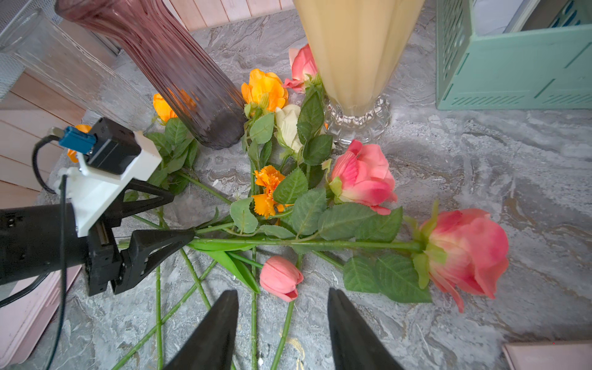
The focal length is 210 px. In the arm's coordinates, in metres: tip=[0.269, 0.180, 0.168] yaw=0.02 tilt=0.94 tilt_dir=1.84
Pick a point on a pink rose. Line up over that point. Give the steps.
Pink rose: at (362, 181)
Spot straight below the gripper: (330, 291)
Offset right in the image ≈ 0.047 m
Offset up in the image ≈ 0.087 m
Image right, in the arm's axes = (cos(yaw), sin(yaw)) = (cos(0.02), sin(0.02)) = (1.000, 0.020)
Image up, in the arm's axes = (-sin(yaw), cos(yaw)) = (-0.020, 1.000)
Move = offset right × image right + offset up × image up = 0.047 × (1.000, 0.020) + 0.087 × (-0.020, 1.000) = (0.045, 0.088) m
New position = tip + move = (0.269, 0.180) + (0.045, 0.088) = (0.314, 0.268) m
Length of the move = √(0.045² + 0.088²) = 0.099 m
Lined up already (within 0.02 m)? 0.099 ≥ 0.02, so no
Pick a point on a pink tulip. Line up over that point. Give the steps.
Pink tulip: at (280, 276)
Spot straight below the gripper: (330, 291)
Offset right in the image ≈ -0.047 m
Offset up in the image ≈ 0.014 m
Image right, in the arm's axes = (cos(yaw), sin(yaw)) = (cos(0.02), sin(0.02)) = (1.000, 0.020)
Image up, in the arm's axes = (-sin(yaw), cos(yaw)) = (-0.020, 1.000)
Move = offset right × image right + offset up × image up = -0.047 × (1.000, 0.020) + 0.014 × (-0.020, 1.000) = (-0.047, 0.013) m
New position = tip + move = (0.269, 0.180) + (-0.047, 0.013) = (0.222, 0.193) m
Length of the move = √((-0.047)² + 0.013²) = 0.049 m
Lined up already (within 0.02 m)? 0.049 ≥ 0.02, so no
